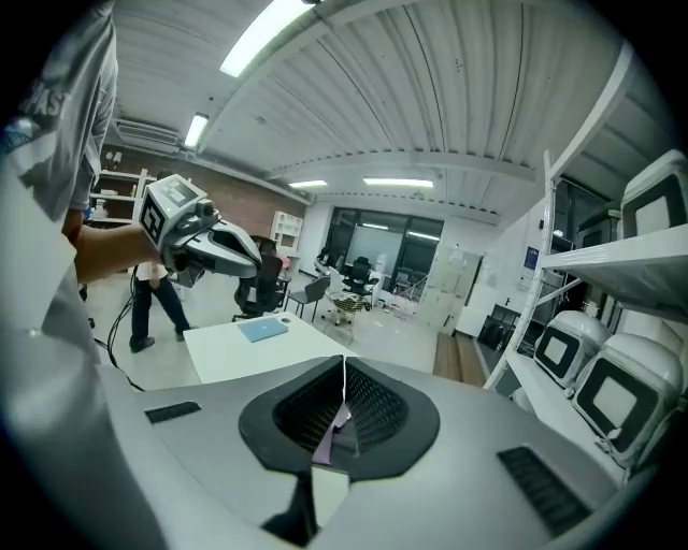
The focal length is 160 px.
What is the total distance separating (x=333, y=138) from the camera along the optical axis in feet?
6.747

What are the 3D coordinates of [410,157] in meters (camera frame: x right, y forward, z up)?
(0.953, 1.929, 1.770)

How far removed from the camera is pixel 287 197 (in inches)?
192.72

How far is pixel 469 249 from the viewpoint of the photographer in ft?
10.111

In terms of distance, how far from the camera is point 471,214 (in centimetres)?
298.1

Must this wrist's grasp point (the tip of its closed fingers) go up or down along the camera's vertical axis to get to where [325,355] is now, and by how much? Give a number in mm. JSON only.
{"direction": "down", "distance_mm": 293}

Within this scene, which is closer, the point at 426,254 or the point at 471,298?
the point at 471,298

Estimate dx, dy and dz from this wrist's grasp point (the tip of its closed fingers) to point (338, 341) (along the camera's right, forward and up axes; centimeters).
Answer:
(-8.1, 208.6, -81.9)

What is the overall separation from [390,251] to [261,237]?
12.090 feet

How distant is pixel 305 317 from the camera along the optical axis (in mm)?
2610

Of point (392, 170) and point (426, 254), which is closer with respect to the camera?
point (392, 170)

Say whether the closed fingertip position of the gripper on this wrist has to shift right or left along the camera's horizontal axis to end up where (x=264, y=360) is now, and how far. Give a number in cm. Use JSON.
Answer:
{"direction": "left", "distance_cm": 30.1}

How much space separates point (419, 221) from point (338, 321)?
3.376 meters

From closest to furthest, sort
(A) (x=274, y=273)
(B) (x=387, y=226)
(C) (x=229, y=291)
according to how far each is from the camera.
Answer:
1. (A) (x=274, y=273)
2. (C) (x=229, y=291)
3. (B) (x=387, y=226)

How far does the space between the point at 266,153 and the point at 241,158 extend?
874mm

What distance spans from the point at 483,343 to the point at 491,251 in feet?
6.416

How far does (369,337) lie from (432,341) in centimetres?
137.1

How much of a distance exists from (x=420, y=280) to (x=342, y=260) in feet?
7.915

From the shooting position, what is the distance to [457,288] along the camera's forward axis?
293.3 centimetres

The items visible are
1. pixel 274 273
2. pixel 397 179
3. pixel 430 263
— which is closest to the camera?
pixel 274 273

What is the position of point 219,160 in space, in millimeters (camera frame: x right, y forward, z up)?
(-2980, 2784, 2846)

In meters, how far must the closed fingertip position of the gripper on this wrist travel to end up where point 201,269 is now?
0.239

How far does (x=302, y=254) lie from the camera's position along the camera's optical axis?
5.647m

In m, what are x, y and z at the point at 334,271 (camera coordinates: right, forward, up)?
(-0.144, 2.436, 0.120)

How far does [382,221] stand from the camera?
4.575 m

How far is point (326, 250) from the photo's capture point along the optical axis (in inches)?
176.78
